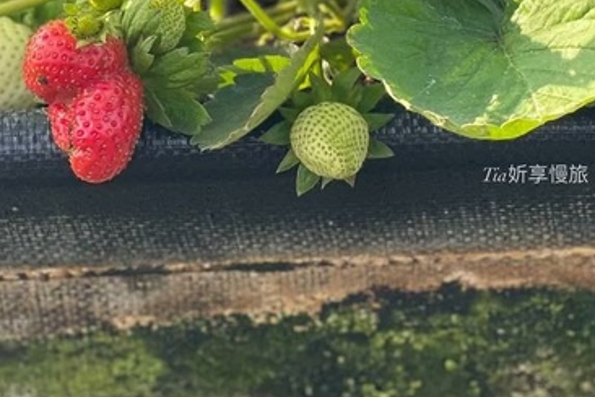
> width of the red ripe strawberry at (101, 126)?
A: 4.1 cm
B: 2.5 cm
B: 2.5 cm
